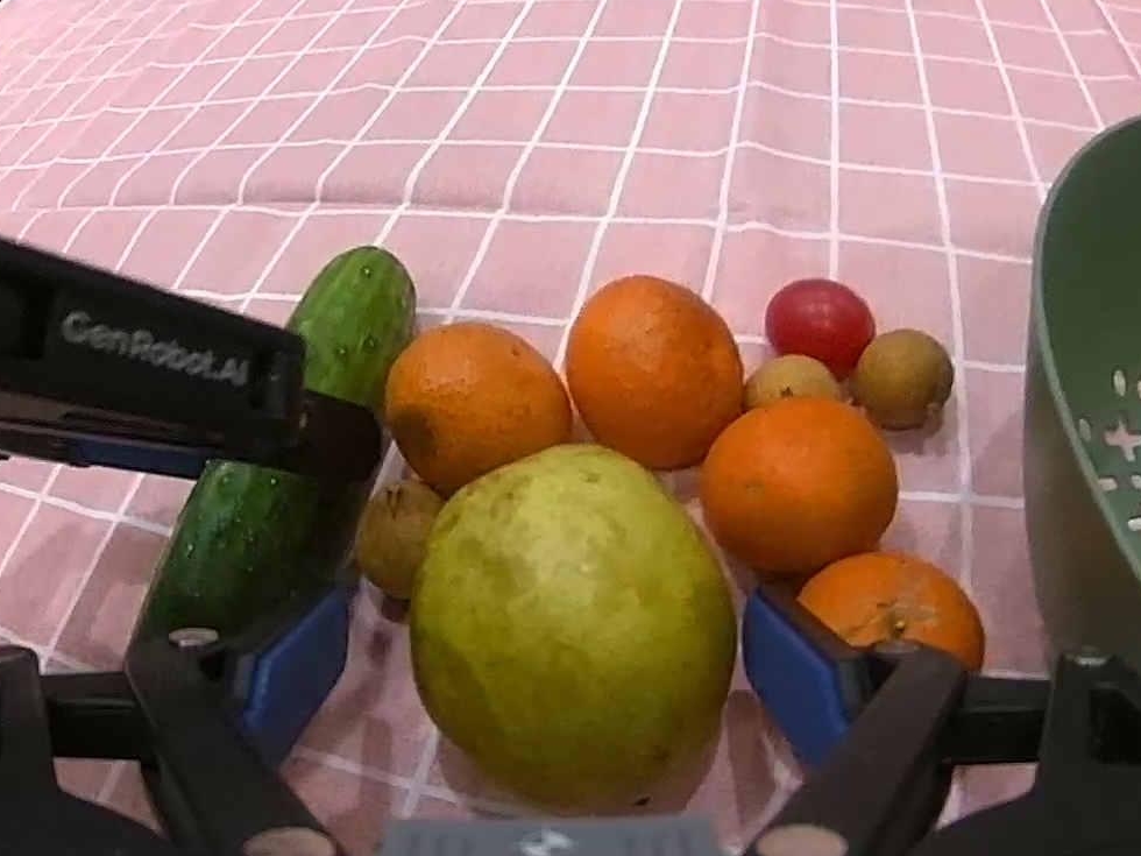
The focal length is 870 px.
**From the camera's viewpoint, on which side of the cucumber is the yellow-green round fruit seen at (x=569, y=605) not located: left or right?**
Left

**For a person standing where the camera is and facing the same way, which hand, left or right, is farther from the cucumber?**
Right

